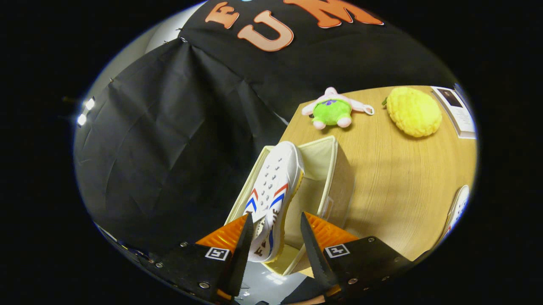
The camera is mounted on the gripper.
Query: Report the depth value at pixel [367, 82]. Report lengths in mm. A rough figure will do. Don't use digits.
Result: Four hundred seventy-six millimetres.
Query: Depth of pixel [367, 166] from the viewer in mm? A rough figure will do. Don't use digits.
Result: Two hundred ninety-nine millimetres.
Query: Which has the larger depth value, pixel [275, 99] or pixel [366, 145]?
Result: Pixel [275, 99].
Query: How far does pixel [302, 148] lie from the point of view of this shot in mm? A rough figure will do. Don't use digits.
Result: Two hundred seventy millimetres.
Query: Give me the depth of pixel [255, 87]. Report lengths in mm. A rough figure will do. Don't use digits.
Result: Eight hundred eighty-three millimetres.
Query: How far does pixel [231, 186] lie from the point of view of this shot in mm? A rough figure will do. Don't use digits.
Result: Eight hundred forty-eight millimetres.
